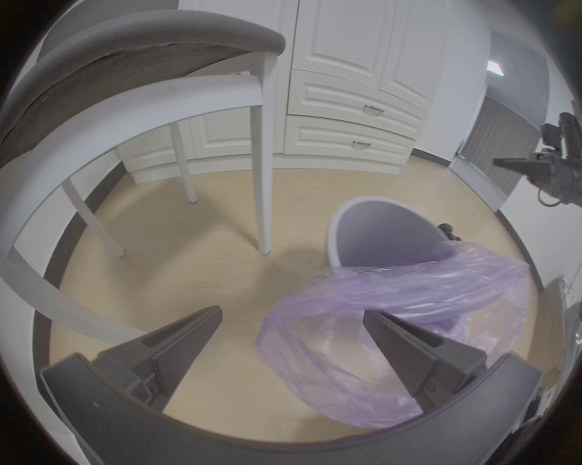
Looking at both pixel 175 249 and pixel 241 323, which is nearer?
pixel 241 323

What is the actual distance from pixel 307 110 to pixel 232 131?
326 millimetres

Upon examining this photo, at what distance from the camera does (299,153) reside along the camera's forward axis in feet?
2.316

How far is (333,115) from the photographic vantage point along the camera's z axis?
57.1 cm

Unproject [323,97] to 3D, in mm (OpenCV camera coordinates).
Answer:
(135, -551, 507)

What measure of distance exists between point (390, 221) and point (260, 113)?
10.74 inches

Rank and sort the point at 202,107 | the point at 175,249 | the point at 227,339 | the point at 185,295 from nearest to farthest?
the point at 202,107 → the point at 227,339 → the point at 185,295 → the point at 175,249

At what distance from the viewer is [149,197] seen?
54.5 cm

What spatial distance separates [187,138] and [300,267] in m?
0.686

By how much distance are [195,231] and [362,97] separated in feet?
2.792

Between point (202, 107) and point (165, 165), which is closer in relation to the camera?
point (202, 107)

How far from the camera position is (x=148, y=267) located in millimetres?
351

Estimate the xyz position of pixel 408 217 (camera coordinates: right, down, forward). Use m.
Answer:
(0.209, -0.027, 0.238)

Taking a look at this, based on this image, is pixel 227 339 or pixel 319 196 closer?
pixel 227 339

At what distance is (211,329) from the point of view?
78 mm

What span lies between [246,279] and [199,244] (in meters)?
0.187

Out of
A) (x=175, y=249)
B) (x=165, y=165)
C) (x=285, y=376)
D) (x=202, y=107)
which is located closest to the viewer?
(x=202, y=107)

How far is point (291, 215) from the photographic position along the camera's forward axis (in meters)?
0.541

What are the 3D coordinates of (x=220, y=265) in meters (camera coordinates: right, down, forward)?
(-0.186, 0.085, 0.391)

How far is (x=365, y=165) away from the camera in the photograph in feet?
2.689

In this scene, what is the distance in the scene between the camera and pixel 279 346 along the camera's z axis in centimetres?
28.0

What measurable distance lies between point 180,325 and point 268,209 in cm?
27.1

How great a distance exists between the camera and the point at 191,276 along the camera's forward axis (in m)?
0.358
